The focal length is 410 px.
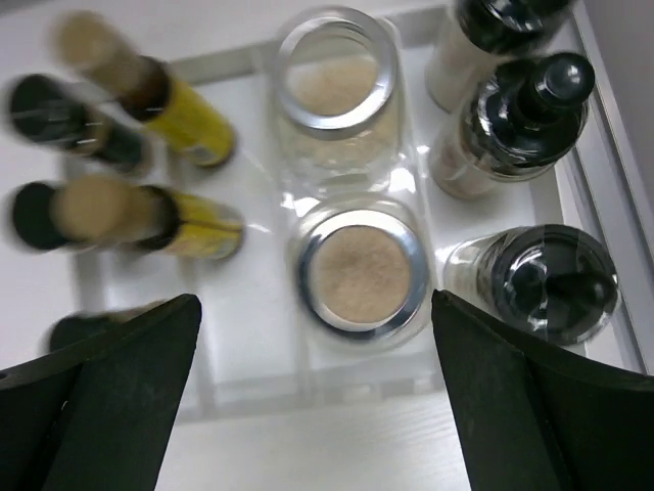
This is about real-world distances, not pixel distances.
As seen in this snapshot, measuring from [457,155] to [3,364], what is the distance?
39.2cm

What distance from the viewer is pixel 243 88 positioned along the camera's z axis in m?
0.321

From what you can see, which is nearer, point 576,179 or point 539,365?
point 539,365

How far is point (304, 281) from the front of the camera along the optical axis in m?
0.307

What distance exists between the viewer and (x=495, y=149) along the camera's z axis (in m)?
0.205

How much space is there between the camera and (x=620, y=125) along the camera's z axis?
312 millimetres

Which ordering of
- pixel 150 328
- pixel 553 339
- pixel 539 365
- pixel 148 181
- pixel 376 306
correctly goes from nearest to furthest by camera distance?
pixel 539 365
pixel 150 328
pixel 553 339
pixel 376 306
pixel 148 181

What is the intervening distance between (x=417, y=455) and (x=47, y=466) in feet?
0.943

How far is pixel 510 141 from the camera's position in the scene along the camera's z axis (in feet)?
0.657

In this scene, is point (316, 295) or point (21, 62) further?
point (21, 62)

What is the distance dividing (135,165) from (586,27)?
370 mm

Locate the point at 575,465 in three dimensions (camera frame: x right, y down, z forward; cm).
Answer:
(4.0, 3.5, 6.5)

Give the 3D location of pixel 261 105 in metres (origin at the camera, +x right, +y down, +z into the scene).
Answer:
(-0.054, -0.113, 0.320)

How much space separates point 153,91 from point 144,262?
0.158m

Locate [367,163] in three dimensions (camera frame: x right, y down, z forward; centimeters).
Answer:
(2.9, -6.5, 30.9)

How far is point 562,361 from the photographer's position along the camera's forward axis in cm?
8.0

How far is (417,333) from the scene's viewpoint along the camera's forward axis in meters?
0.304

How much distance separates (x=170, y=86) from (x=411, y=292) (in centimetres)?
20.4

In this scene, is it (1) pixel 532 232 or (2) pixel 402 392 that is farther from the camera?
(2) pixel 402 392

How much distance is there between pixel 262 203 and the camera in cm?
31.7

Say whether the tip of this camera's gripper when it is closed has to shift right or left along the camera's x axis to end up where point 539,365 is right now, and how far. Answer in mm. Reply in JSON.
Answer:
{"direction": "right", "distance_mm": 46}

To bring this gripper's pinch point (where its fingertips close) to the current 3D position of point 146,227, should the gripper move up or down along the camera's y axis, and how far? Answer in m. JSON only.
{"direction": "up", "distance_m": 0.029}

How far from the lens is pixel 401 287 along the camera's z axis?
0.294 m

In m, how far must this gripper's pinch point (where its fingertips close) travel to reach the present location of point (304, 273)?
0.160

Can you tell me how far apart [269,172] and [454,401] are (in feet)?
0.778

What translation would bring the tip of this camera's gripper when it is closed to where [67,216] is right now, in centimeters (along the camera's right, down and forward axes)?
(-10.6, -3.3, 2.0)

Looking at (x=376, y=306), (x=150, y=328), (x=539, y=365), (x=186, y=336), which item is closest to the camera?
(x=539, y=365)
